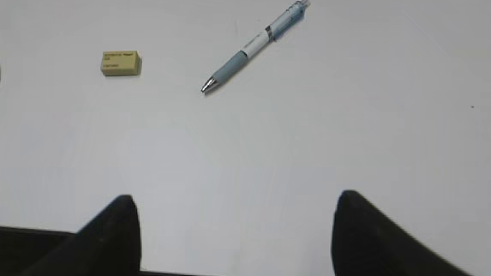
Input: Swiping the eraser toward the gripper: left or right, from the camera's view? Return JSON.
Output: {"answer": "right"}
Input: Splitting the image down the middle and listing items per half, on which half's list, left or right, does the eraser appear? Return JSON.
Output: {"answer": "left"}
